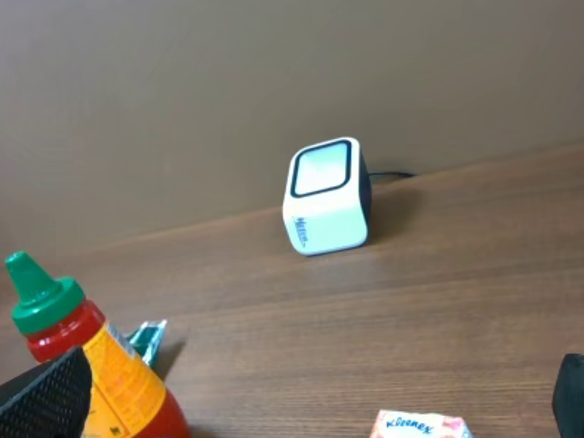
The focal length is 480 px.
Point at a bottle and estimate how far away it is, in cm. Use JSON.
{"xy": [135, 416], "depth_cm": 30.9}
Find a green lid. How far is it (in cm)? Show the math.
Location: (52, 296)
Endpoints: (14, 255), (57, 320)
Span in the image = sqrt((57 - 14)^2 + (320 - 255)^2) = 78 px
Actual span: about 4.7 cm
Depth = focal length * actual span / span in the image = 480 * 4.7 / 78 = 28.9 cm
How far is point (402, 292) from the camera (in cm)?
43.0
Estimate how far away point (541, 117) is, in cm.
56.4
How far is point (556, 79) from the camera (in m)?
0.54
